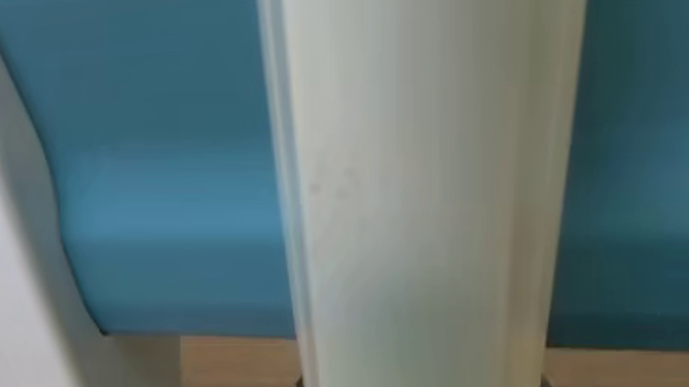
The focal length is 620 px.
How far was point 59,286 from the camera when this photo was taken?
9.8cm

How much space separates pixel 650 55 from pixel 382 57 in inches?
1.24

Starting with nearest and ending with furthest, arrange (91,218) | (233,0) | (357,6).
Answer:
1. (357,6)
2. (233,0)
3. (91,218)

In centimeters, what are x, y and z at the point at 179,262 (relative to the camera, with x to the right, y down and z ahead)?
(-2.3, 1.0, 9.0)

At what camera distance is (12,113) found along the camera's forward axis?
3.49 inches

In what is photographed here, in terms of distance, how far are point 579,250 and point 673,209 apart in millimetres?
12

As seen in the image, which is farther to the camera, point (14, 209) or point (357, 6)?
point (14, 209)

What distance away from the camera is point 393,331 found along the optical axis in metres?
0.060

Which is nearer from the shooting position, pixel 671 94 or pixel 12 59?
pixel 671 94

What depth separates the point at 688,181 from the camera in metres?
0.065

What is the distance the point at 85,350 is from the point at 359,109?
2.91 inches

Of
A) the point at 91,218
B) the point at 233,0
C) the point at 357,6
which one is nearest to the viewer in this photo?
the point at 357,6

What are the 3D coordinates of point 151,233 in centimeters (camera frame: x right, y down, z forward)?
(-2.7, 0.6, 9.0)

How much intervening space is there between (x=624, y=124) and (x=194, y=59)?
52 millimetres

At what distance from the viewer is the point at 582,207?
6.9 centimetres

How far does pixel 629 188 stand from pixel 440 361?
0.097 ft

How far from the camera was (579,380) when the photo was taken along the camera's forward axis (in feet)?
0.985

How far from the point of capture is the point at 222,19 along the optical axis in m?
0.074

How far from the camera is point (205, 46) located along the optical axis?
76mm

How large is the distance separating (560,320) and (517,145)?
0.106 ft

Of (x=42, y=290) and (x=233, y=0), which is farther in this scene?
(x=42, y=290)

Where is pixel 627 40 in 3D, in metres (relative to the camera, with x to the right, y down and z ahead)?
(0.030, -0.016, 0.061)

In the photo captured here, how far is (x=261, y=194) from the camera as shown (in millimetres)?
83
